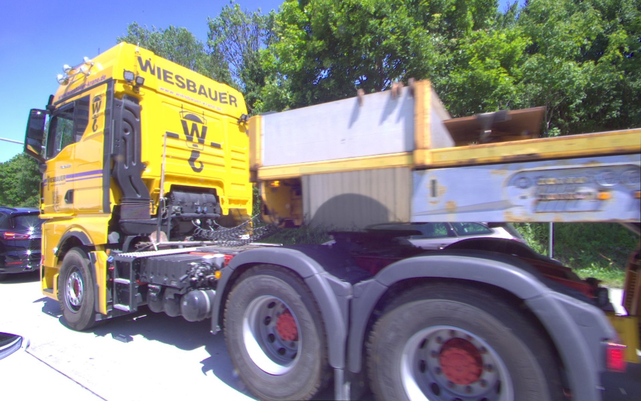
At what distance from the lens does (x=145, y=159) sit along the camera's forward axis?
4316 millimetres

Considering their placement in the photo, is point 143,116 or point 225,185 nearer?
point 143,116

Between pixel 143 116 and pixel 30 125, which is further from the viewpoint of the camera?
pixel 30 125

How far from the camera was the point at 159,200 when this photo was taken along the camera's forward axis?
15.1ft

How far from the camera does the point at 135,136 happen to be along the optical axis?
4142 millimetres

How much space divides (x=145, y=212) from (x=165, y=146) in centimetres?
86

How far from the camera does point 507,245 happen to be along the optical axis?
10.6 feet

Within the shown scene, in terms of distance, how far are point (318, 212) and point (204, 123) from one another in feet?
10.6

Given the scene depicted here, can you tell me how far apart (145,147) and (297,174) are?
2915 mm

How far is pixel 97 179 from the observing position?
161 inches

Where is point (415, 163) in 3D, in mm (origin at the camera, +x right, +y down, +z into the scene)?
(572, -246, 1973)

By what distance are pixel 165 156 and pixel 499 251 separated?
4143mm

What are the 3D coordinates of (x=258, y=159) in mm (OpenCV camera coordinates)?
(-499, -359, 2628)

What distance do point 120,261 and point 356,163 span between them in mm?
3203

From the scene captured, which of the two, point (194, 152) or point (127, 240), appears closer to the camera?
point (127, 240)

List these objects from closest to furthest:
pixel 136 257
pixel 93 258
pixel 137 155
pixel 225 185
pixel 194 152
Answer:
pixel 136 257
pixel 93 258
pixel 137 155
pixel 194 152
pixel 225 185

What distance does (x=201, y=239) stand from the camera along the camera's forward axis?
206 inches

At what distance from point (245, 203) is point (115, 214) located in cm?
208

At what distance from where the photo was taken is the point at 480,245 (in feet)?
11.2

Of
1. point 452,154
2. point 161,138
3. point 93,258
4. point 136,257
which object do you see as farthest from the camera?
point 161,138

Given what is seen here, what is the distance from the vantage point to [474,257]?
3.27 m

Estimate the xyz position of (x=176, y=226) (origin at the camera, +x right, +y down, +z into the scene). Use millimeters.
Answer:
(-2117, 274, 4815)

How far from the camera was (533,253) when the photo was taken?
3.20 metres
